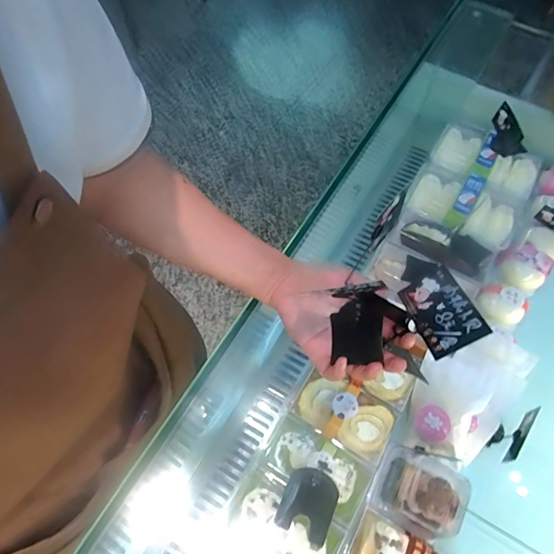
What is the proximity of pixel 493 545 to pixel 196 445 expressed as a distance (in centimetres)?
45.3

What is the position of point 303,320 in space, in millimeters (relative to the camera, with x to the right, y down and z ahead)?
(27, 45, 424)

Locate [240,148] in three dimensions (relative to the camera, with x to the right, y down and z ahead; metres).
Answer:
(-0.159, -0.563, 1.827)

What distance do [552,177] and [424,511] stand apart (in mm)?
699

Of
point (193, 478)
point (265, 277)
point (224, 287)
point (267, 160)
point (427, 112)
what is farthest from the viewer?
point (267, 160)

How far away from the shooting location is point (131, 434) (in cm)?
38.5

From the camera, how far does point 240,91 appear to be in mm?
2023

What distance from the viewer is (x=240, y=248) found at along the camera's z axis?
0.430 metres

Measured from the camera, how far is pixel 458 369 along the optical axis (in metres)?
0.626

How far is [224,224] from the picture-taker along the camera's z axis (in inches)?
16.92

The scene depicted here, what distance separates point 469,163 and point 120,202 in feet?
2.384

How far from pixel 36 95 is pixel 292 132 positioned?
174.9 centimetres

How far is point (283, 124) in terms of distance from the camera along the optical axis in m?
1.883

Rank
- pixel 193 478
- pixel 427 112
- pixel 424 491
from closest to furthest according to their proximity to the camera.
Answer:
pixel 424 491 → pixel 193 478 → pixel 427 112

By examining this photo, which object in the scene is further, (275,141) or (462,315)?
(275,141)

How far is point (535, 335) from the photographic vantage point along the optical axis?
1153 millimetres

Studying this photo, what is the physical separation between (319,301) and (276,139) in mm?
1551

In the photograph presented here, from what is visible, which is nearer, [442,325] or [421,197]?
[442,325]

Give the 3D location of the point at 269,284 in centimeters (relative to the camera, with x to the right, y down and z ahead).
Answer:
(-0.8, 0.8, 42.9)

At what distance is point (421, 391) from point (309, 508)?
232 mm

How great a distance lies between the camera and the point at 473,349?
647mm

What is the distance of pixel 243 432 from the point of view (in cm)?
64.8

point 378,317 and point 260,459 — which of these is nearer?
point 378,317
